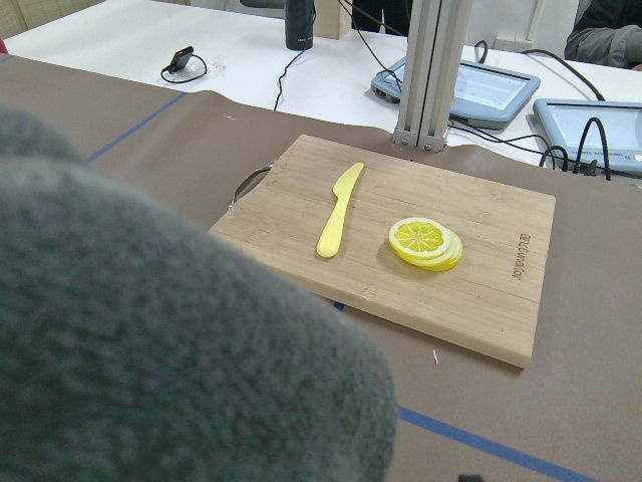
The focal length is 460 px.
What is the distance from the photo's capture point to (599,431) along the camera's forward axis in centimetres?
34.6

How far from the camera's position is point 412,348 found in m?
0.399

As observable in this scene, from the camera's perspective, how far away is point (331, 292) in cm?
43.2

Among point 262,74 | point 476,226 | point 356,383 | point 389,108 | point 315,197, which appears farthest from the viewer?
point 262,74

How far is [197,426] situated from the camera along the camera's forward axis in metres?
0.091

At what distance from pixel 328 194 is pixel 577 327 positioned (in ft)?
0.927

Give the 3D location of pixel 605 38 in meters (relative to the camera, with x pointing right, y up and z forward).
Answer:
(0.759, 0.539, 1.238)

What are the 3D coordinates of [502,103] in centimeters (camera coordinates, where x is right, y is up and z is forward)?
(34.5, 26.0, 89.0)

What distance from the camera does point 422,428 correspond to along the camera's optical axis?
0.347m

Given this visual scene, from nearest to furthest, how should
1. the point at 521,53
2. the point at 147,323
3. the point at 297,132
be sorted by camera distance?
the point at 147,323 → the point at 297,132 → the point at 521,53

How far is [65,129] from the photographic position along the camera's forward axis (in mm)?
671

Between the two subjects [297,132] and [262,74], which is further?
[262,74]

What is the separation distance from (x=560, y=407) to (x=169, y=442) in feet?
1.177

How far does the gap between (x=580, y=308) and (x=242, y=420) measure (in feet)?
1.377

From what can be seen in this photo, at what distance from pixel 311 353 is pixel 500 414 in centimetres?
29.7

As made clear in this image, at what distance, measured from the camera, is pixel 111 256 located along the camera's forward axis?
0.080 meters

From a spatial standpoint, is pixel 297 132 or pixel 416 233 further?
pixel 297 132

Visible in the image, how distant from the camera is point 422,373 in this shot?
38.2 cm

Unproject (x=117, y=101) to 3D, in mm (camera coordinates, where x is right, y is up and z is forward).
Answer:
(-324, 218, 735)

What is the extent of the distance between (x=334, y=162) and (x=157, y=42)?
0.840 metres

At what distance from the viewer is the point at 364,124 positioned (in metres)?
0.889

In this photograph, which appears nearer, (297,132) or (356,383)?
(356,383)

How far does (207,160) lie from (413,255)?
0.321 m
